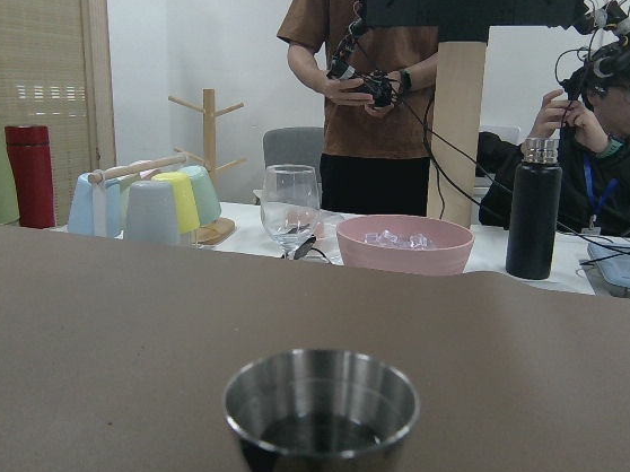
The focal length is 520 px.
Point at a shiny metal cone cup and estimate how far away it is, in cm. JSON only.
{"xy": [321, 413], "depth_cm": 14.4}
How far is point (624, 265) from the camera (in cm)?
83.6
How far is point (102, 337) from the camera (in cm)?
40.0
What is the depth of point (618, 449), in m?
0.286
